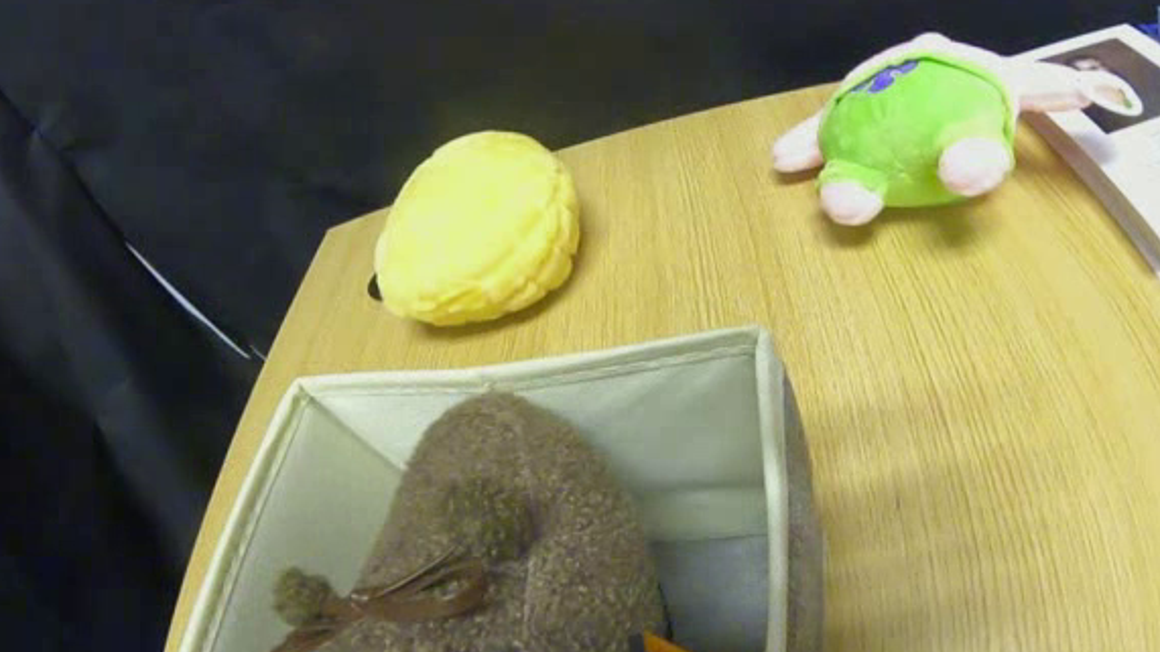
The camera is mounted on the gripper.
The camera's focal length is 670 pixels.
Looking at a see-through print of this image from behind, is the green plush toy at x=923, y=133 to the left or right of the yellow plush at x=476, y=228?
left

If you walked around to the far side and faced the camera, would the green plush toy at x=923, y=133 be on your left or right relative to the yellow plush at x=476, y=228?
left

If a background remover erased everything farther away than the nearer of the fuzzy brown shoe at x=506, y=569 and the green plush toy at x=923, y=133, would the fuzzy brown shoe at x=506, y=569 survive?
yes

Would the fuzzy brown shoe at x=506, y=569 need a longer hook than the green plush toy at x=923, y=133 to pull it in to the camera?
no

